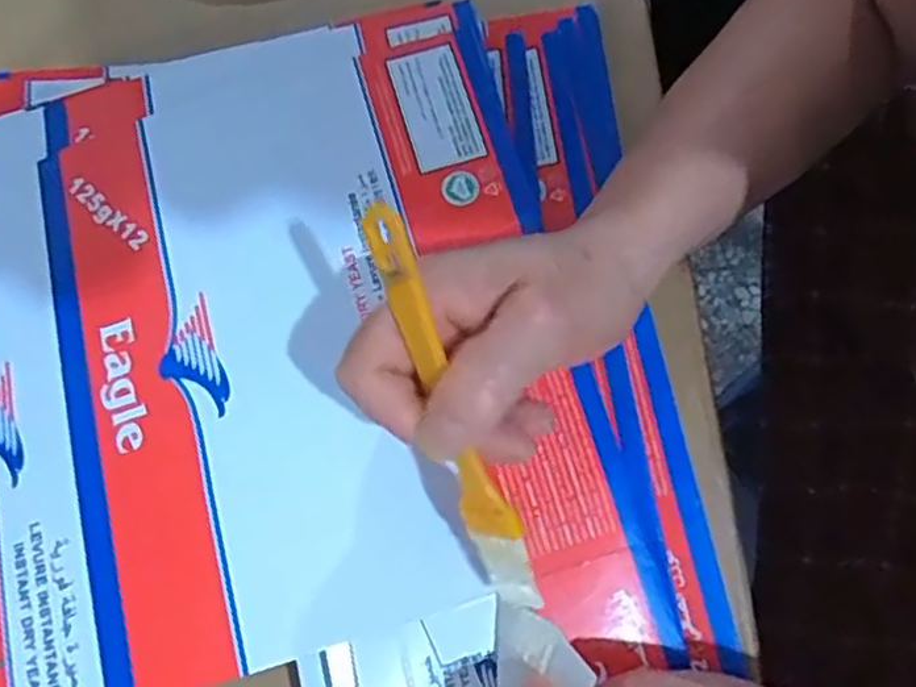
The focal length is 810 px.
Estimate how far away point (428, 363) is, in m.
0.244
